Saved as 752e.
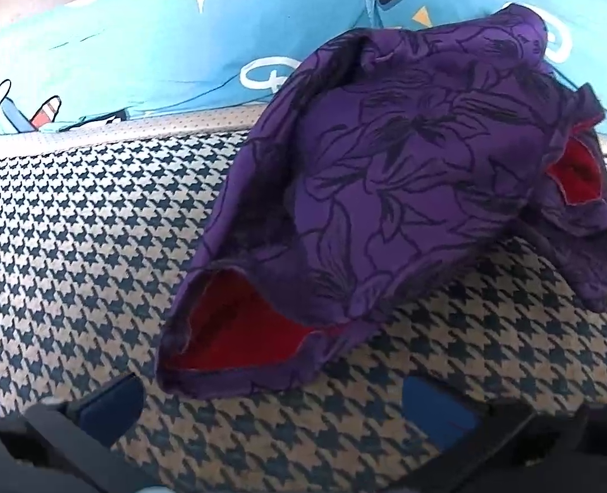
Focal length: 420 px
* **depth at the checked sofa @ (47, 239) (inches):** 14.0
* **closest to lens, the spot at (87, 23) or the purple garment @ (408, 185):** purple garment @ (408, 185)
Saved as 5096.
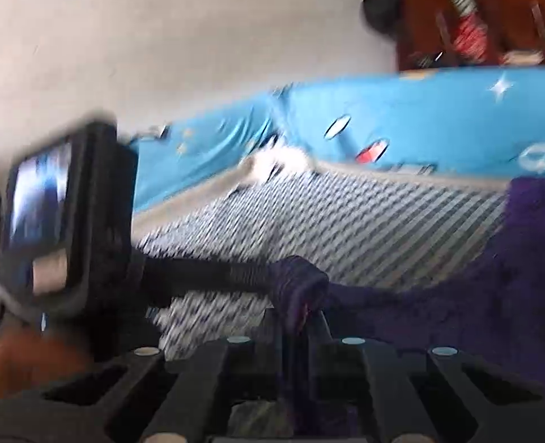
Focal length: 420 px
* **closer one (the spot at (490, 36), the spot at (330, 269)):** spot at (330, 269)
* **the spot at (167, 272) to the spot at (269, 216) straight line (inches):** 19.5
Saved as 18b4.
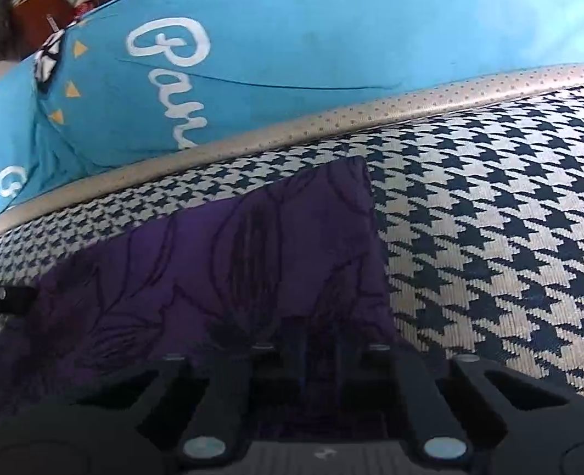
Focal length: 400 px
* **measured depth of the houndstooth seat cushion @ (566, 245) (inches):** 6.7
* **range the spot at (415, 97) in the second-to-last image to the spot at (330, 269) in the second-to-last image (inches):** 15.2
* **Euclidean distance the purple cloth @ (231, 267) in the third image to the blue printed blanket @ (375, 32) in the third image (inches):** 9.4
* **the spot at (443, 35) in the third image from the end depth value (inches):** 10.1
